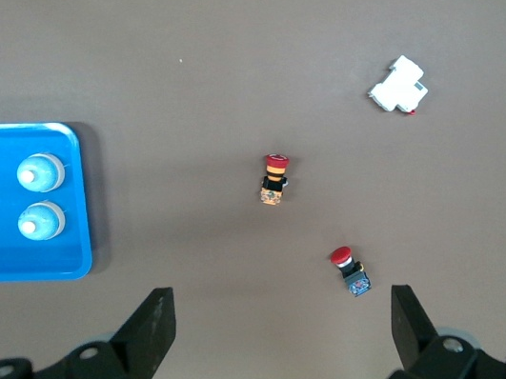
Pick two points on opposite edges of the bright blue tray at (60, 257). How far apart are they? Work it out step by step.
Real size ~ 26.3 cm
Edges: (46, 123), (46, 279)
Size in the image = 279 - 123 = 156 px
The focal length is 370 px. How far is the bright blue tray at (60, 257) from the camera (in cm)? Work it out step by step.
Distance from the camera = focal length * real size / size in the image = 370 * 26.3 / 156 = 62.4 cm
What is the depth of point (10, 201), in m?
0.625
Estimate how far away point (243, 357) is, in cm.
66.1
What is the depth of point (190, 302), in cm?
64.8
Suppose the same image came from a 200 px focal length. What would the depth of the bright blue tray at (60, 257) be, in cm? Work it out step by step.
Distance from the camera = focal length * real size / size in the image = 200 * 26.3 / 156 = 33.7 cm
